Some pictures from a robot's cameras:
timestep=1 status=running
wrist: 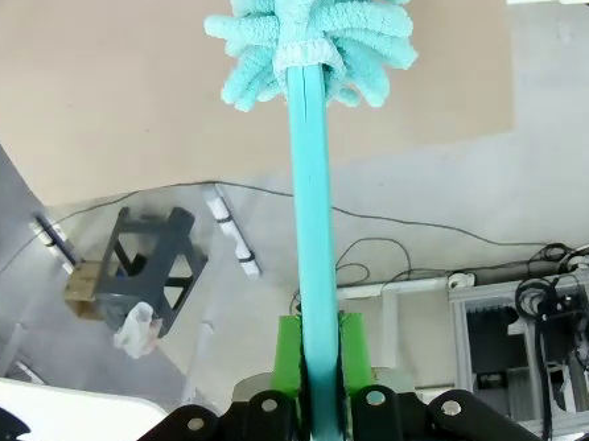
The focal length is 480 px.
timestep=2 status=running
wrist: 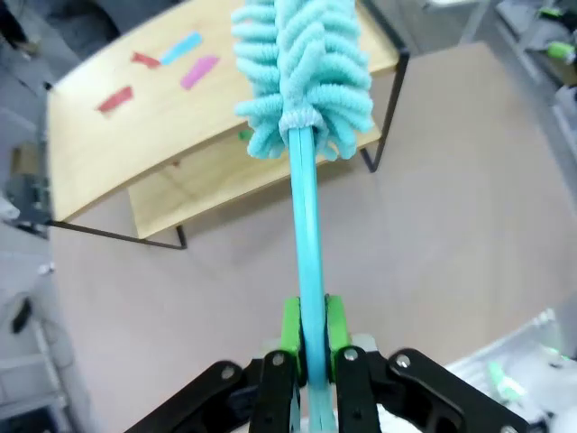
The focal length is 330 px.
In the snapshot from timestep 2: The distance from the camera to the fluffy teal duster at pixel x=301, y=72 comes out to 11 cm.
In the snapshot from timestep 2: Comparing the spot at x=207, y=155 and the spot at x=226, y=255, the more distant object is the spot at x=226, y=255.
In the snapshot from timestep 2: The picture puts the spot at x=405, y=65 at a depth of 27 cm.
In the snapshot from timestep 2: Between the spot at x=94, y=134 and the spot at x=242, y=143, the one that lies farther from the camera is the spot at x=242, y=143.
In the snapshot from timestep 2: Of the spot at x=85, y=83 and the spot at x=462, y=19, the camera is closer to the spot at x=85, y=83.
